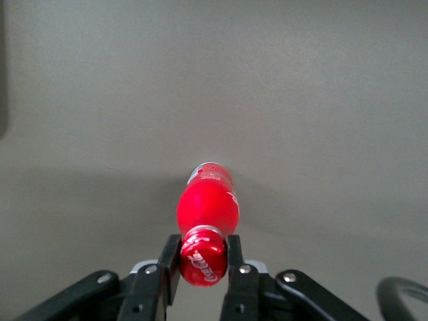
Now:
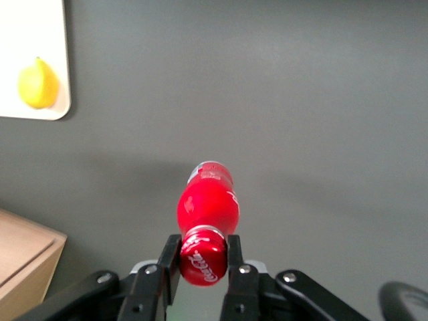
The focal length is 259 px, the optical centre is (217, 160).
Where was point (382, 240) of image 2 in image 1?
out of view
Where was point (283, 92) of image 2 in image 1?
[324, 102]
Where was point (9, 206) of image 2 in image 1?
out of view
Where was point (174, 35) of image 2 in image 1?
[158, 15]
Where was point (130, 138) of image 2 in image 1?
[89, 169]
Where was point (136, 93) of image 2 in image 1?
[100, 102]
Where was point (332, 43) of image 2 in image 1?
[398, 28]
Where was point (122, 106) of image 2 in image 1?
[77, 121]
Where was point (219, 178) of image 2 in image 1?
moved
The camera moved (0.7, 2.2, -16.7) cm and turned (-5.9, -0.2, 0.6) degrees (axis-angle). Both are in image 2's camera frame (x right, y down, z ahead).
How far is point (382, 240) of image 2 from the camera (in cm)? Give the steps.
In image 1: out of view, so can't triangulate
Depth ≈ 53.2 cm
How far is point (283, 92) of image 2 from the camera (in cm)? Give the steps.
In image 1: (324, 102)
Lens distortion: small
With the camera's turn undone = (324, 102) rotated by (5.9, 0.2, -0.6) degrees = (327, 72)
Disparity in x = 327 − 283 = 44 px
Pixels from centre = 327 − 217 = 110 px
Depth = (focal length × move right − pixels from centre × move ahead) ÷ disparity = (259 × 0.7 − 110 × (-16.7)) ÷ 44 = (181.3 − (-1837)) ÷ 44 = 2018.3 ÷ 44 = 45.9 cm
